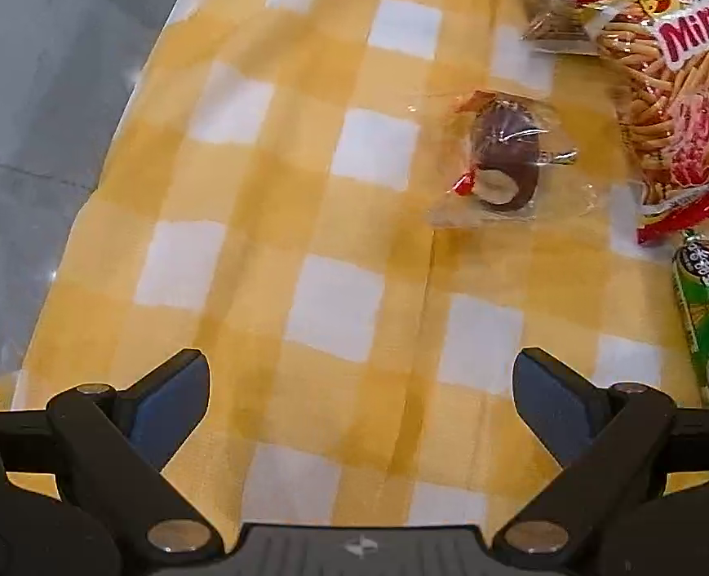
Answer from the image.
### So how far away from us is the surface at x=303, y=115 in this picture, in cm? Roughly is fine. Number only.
21

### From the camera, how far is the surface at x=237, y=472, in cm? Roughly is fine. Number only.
17

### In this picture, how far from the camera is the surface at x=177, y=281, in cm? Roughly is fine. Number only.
18

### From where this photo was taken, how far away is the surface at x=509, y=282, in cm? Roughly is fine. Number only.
20

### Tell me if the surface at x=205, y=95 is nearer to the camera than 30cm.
Yep

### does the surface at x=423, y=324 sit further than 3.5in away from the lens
Yep

